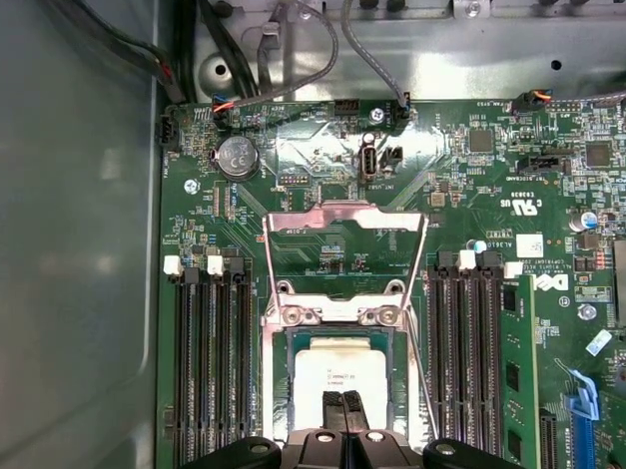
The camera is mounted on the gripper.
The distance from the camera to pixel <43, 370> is 119 mm.
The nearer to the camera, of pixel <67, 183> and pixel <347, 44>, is pixel <67, 183>.
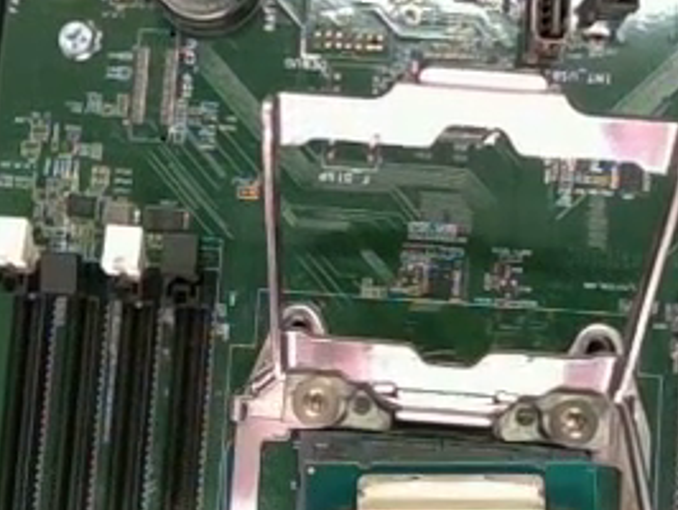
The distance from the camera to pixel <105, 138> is 195 mm.
